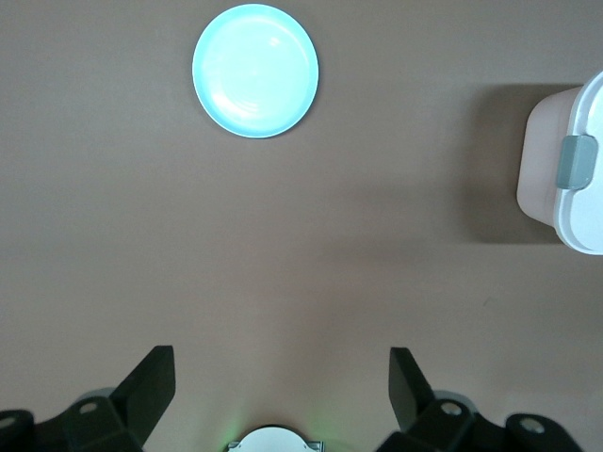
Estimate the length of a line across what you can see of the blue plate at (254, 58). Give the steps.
Actual span ≈ 18.5 cm
Opposite edges: (192, 71), (317, 71)
Apparent span = 317 - 192 = 125 px
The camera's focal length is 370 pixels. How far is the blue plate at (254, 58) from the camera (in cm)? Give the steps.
Distance from the camera = focal length · actual span / apparent span = 370 · 18.5 / 125 = 54.8 cm
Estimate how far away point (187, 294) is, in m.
0.63
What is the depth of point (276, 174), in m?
0.59
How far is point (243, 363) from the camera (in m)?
0.67
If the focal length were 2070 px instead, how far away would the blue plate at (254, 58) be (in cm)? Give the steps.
Distance from the camera = focal length · actual span / apparent span = 2070 · 18.5 / 125 = 306.4 cm
